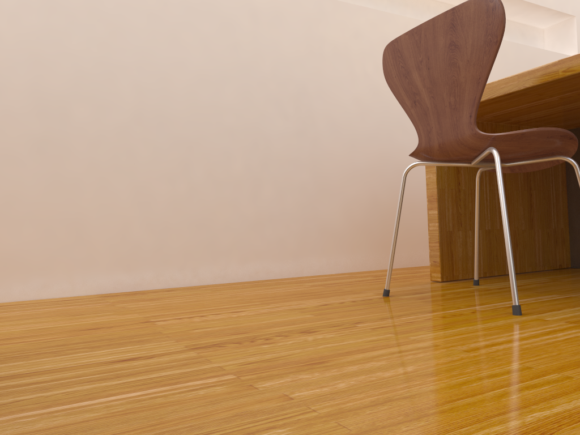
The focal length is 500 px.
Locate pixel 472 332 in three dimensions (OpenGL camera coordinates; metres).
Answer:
(0.32, -0.20, -0.87)

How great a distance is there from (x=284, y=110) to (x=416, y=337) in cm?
140

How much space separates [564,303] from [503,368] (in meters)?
0.62

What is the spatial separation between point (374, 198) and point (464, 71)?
45.8 inches

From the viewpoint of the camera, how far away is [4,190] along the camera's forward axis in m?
1.57

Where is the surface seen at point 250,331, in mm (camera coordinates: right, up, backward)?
(-76, -217, -959)

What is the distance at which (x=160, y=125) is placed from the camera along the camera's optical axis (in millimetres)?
1817

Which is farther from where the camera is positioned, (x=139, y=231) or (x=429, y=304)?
(x=139, y=231)

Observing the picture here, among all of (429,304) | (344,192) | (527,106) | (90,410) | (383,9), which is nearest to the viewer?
(90,410)

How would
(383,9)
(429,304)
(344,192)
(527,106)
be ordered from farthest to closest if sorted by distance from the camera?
(383,9), (344,192), (527,106), (429,304)

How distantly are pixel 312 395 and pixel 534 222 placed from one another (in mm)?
1645

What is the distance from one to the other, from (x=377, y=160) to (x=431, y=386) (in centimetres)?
179

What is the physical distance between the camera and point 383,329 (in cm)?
92

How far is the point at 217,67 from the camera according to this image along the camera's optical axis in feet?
6.35

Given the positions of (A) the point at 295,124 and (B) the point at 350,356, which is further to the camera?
(A) the point at 295,124

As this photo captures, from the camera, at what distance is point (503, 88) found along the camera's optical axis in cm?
145

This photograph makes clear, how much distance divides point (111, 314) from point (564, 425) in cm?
104

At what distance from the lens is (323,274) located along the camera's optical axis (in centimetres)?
213

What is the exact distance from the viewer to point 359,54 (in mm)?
2280

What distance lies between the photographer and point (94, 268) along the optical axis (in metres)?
1.69

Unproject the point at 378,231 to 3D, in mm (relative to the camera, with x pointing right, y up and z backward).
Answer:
(404, -63, -2290)

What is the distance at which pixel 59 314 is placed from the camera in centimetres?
126

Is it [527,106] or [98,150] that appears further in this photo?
[98,150]
